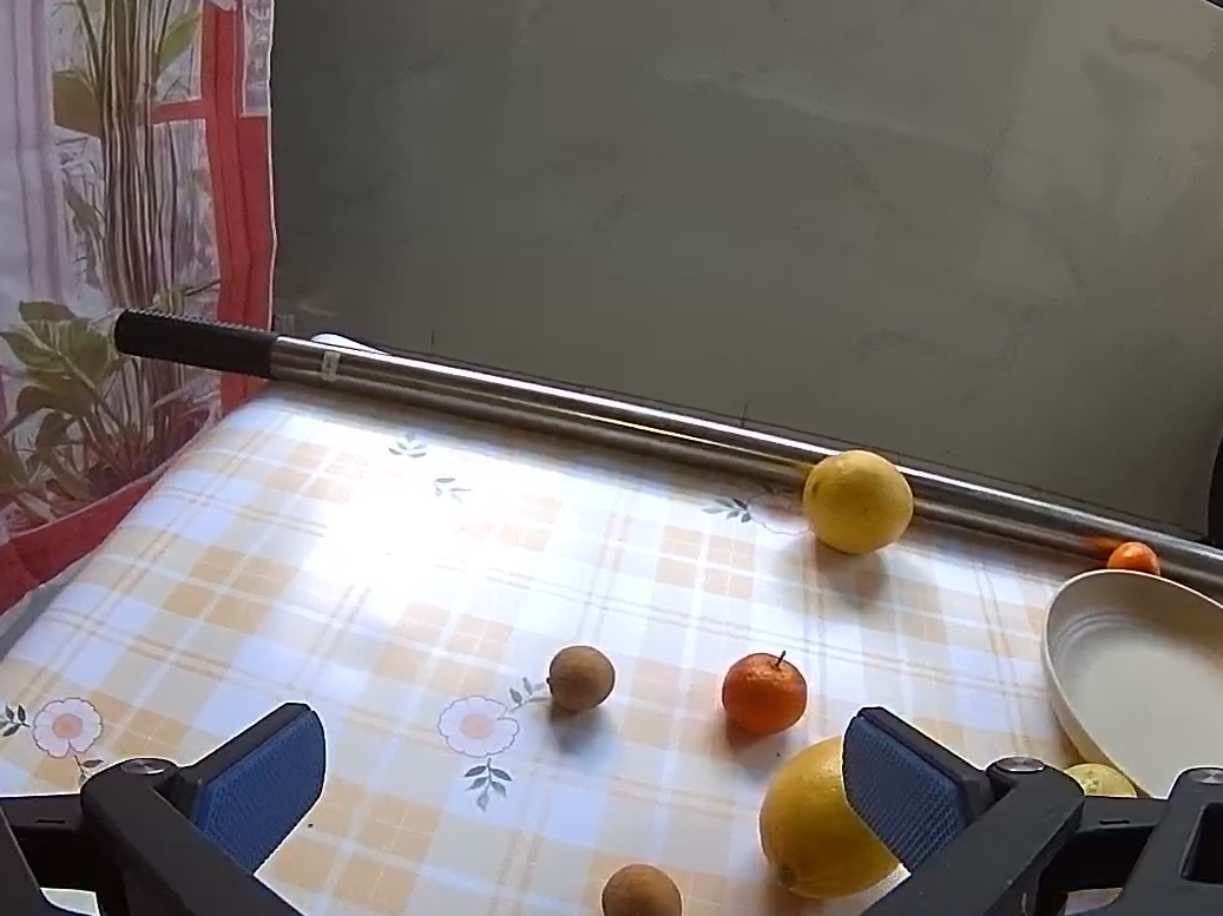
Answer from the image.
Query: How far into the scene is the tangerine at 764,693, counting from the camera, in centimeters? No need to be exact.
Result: 34 cm.
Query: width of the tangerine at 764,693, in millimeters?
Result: 36 mm.
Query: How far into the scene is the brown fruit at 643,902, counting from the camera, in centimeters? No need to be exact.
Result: 26 cm.
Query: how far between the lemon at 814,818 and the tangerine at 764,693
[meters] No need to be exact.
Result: 0.08 m.
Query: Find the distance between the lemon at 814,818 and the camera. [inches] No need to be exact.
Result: 11 in.
